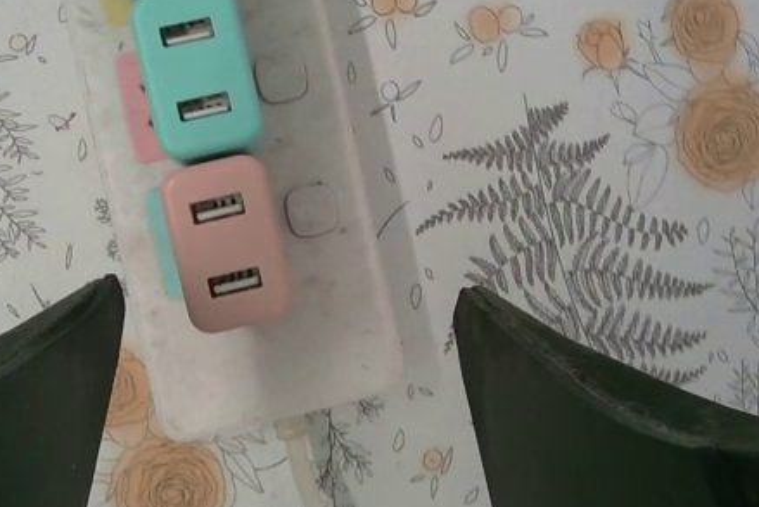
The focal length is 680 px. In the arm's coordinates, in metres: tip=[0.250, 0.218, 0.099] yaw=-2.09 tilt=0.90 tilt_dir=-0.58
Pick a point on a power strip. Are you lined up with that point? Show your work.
Power strip: pixel (329, 353)
Where the gripper would land if lowered vertically: (283, 293)
Error right in the image ≈ 0.017 m
Error up in the image ≈ -0.022 m
Image right, in the arm's axes = (cos(yaw), sin(yaw)) = (cos(-2.09), sin(-2.09)) = (-0.496, -0.868)
Image up, in the arm's axes = (-sin(yaw), cos(yaw)) = (0.868, -0.496)
Move = error right × image right + error up × image up = 0.017 × (-0.496, -0.868) + (-0.022) × (0.868, -0.496) = (-0.028, -0.004) m
Target = tip + move = (0.250, 0.218) + (-0.028, -0.004) = (0.222, 0.214) m
Distance to move = √((-0.028)² + (-0.004)²) = 0.028 m
Lined up (within 0.02 m)? 0.028 ≥ 0.02, so no
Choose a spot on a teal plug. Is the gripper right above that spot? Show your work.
Teal plug: pixel (197, 75)
Where the gripper would land if lowered vertically: (283, 293)
Error right in the image ≈ -0.020 m
Error up in the image ≈ 0.052 m
Image right, in the arm's axes = (cos(yaw), sin(yaw)) = (cos(-2.09), sin(-2.09)) = (-0.496, -0.868)
Image up, in the arm's axes = (-sin(yaw), cos(yaw)) = (0.868, -0.496)
Move = error right × image right + error up × image up = -0.020 × (-0.496, -0.868) + 0.052 × (0.868, -0.496) = (0.055, -0.008) m
Target = tip + move = (0.250, 0.218) + (0.055, -0.008) = (0.305, 0.210) m
Distance to move = √(0.055² + (-0.008)²) = 0.056 m
Lined up (within 0.02 m)? 0.056 ≥ 0.02, so no
